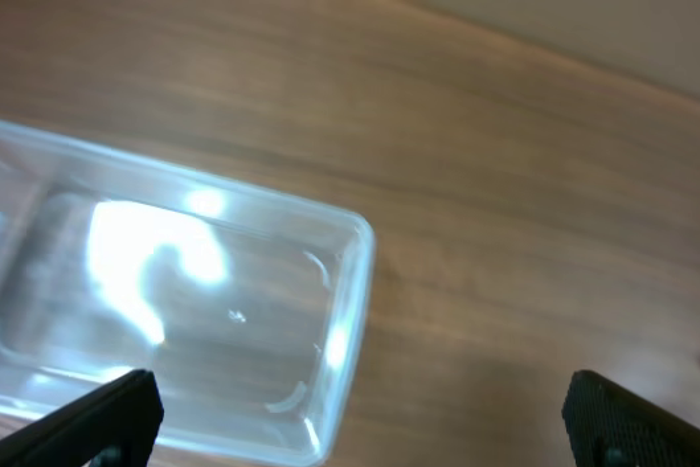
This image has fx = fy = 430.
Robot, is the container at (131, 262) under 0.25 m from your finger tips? No
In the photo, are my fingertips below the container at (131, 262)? Yes
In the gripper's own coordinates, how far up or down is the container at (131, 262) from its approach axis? Down: 0.119 m
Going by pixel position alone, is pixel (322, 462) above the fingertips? No
